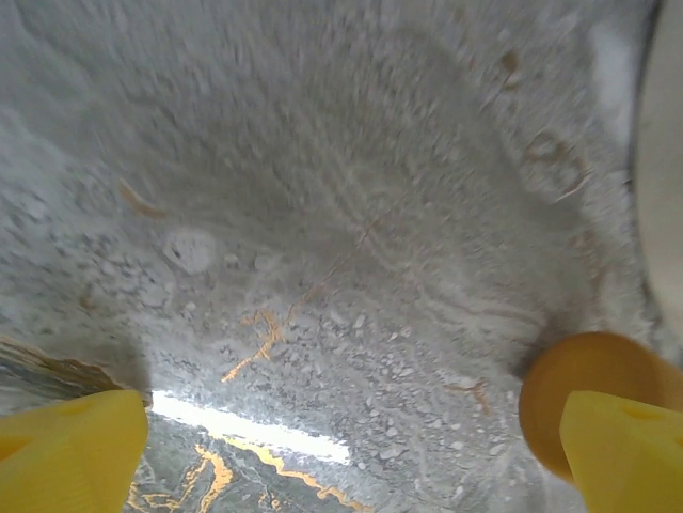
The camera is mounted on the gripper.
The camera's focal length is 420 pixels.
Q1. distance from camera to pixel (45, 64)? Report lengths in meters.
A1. About 0.075 m from the camera.

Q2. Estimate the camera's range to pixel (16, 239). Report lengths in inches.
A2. 3.2 in from the camera.

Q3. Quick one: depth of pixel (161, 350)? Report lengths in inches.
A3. It's about 3.8 in away.

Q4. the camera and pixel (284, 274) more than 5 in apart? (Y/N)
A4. N.

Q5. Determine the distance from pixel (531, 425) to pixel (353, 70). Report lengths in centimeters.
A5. Approximately 10.3 cm.

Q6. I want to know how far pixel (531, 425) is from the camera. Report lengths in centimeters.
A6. I'd say 11.4 cm.

